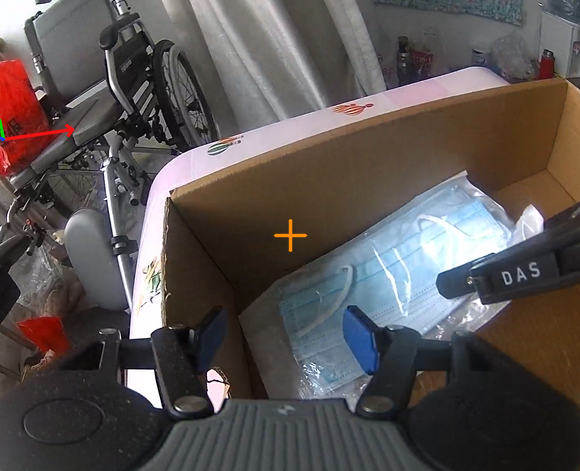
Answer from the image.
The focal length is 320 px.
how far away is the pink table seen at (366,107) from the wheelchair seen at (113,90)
59.5 centimeters
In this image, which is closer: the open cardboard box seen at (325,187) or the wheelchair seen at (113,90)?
the open cardboard box
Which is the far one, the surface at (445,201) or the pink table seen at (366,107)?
the pink table seen at (366,107)
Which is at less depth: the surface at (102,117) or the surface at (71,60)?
the surface at (102,117)
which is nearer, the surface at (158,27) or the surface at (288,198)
the surface at (288,198)
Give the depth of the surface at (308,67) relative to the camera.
70.7 centimeters
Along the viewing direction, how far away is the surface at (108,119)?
61.8 centimeters
